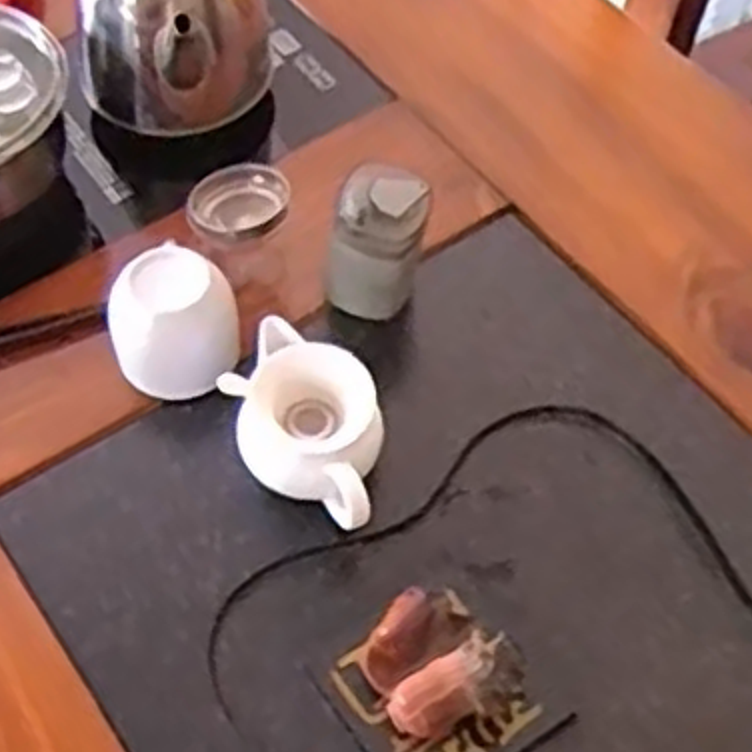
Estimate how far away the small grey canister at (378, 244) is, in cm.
68.6
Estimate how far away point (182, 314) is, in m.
0.644
